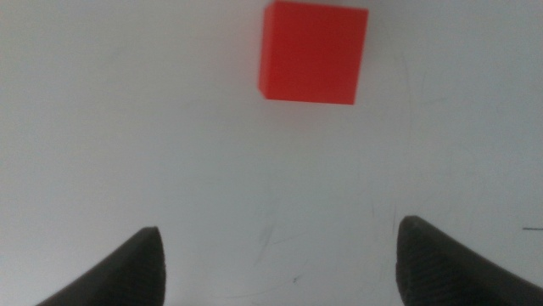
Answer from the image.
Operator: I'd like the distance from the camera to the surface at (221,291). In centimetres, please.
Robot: 28.7 cm
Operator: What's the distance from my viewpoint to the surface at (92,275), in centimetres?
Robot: 8.8 cm
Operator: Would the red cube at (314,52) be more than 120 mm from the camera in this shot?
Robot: yes
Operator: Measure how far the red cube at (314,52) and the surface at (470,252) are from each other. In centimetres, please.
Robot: 13.7 cm
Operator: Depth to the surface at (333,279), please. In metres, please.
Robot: 0.297 m
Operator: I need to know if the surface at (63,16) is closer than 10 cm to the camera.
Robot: no
